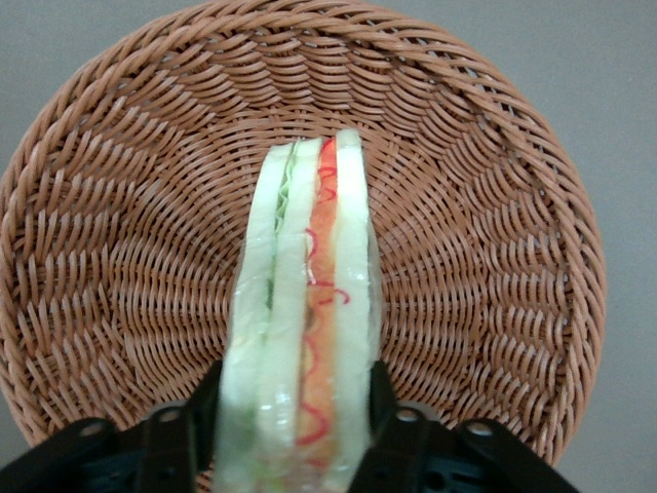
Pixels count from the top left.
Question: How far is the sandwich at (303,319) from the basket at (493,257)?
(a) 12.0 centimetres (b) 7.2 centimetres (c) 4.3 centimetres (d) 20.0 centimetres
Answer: a

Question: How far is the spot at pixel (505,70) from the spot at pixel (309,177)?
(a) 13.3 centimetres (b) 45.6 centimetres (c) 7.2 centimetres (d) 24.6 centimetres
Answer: a

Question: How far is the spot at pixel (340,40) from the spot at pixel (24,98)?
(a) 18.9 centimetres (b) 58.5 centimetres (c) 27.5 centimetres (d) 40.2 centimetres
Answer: a

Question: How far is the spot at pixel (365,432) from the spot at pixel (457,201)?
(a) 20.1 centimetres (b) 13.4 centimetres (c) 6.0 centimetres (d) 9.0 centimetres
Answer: b

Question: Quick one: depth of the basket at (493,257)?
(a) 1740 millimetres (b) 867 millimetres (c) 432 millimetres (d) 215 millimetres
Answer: d

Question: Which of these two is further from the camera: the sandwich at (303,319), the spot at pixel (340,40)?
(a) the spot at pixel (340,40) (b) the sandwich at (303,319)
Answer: a

